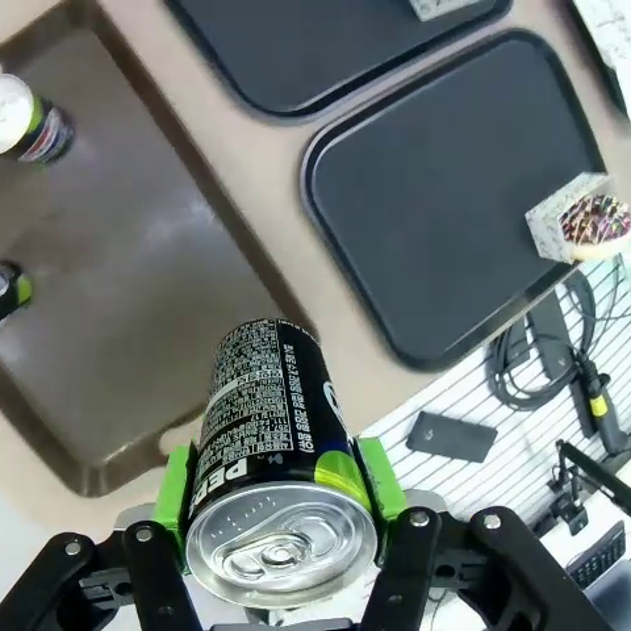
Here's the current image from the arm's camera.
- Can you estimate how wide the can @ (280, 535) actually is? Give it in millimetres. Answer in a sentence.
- I'd say 44 millimetres.
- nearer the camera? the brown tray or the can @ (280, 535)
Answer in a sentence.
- The can is closest.
